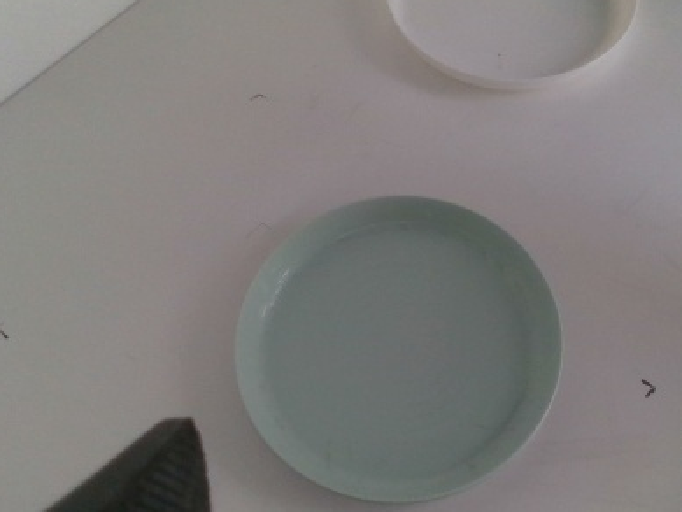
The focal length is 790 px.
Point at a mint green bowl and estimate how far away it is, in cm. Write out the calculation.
Location: (398, 328)
Edges: (286, 461), (510, 237)
Size in the image = sqrt((510 - 286)**2 + (461 - 237)**2) = 317 px
Physical size ~ 19.3 cm
Distance = focal length * physical size / size in the image = 790 * 19.3 / 317 = 48.1 cm
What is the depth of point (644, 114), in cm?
57.6
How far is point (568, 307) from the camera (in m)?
0.497
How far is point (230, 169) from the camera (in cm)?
56.0
